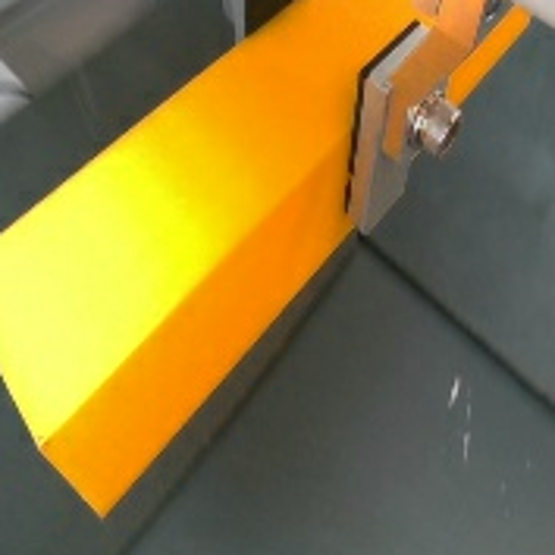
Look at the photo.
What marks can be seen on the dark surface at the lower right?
There are a few small whitish scuffs or streaks on it.
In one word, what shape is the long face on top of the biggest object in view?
Rectangular
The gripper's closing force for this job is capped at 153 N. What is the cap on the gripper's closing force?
153 N
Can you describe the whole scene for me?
A long, bright yellow-orange block lies diagonally above a dark grey surface. Near the upper right, a metal piece with a shiny bolt and orange parts sits against it. Dark seam-like lines run across the surface below.
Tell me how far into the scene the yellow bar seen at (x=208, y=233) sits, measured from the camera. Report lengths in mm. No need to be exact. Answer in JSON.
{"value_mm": 114}
